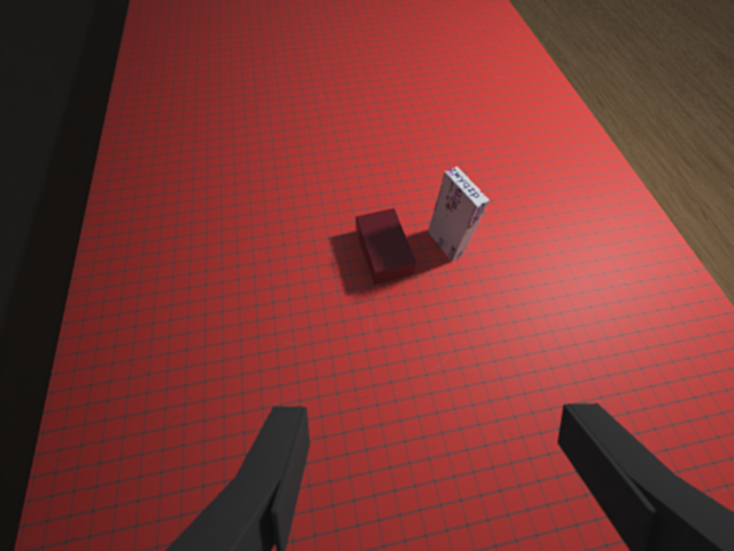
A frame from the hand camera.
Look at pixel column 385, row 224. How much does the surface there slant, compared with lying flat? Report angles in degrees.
0
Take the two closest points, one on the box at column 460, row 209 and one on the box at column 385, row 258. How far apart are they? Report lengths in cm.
3.8
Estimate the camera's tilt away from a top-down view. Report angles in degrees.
28
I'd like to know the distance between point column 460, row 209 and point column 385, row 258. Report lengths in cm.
9.3
